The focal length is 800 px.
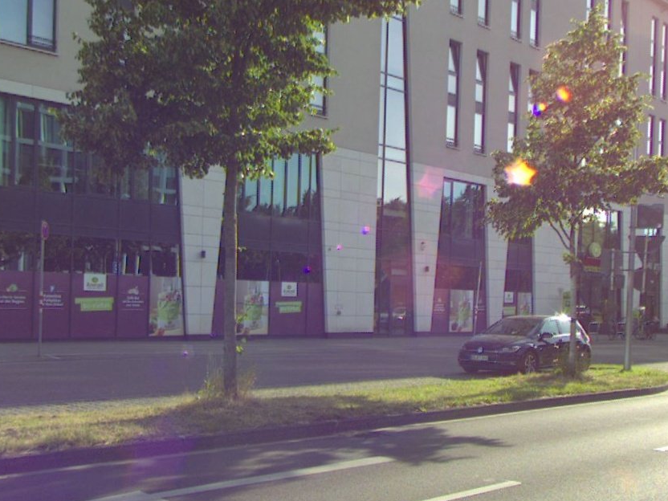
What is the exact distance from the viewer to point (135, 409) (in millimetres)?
10055

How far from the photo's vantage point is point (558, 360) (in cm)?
1741

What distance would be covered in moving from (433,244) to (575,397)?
21304 mm

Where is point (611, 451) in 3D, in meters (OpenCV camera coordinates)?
(3.00, 2.13, 9.03)

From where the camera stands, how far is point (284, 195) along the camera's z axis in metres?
29.3

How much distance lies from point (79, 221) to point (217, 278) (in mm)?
5539

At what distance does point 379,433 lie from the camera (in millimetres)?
9856

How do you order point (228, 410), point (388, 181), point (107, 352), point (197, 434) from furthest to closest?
point (388, 181) > point (107, 352) > point (228, 410) > point (197, 434)

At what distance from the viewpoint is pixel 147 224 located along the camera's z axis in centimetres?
2504

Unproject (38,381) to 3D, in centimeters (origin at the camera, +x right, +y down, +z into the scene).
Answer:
(-556, 237, 1438)

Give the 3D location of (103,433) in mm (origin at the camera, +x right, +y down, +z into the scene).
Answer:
(-2376, 1814, 7913)

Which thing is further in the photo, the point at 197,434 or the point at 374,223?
the point at 374,223

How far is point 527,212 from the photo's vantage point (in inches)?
708

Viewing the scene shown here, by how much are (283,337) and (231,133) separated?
64.2 feet

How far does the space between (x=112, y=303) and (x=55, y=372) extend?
8327mm

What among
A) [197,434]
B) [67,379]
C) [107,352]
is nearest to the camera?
[197,434]

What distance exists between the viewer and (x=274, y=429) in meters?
9.21

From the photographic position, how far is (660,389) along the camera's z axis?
16.7m

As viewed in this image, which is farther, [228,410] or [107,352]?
[107,352]

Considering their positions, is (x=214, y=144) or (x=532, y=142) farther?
(x=532, y=142)

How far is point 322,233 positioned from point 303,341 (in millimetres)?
4928

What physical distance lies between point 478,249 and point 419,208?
4896 mm

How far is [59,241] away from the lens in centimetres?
2279
